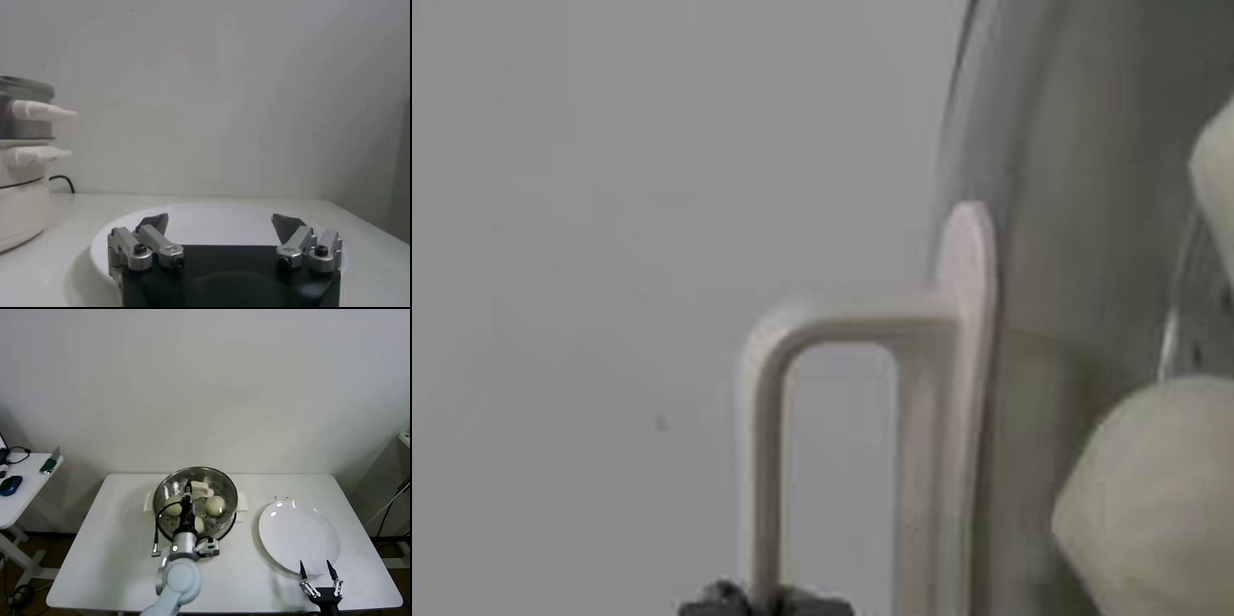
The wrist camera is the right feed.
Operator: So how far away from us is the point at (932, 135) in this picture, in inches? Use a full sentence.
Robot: The point at (932, 135) is at a depth of 21 in.
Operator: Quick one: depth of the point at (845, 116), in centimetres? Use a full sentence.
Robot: The point at (845, 116) is at a depth of 52 cm.
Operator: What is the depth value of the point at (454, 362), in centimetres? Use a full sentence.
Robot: Relative to the camera, the point at (454, 362) sits at a depth of 50 cm.
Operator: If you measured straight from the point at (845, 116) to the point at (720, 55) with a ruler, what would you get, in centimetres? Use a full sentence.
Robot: Going straight from the point at (845, 116) to the point at (720, 55) covers 7 cm.
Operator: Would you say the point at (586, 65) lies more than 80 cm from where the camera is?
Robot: no
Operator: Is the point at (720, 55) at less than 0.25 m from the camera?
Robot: no
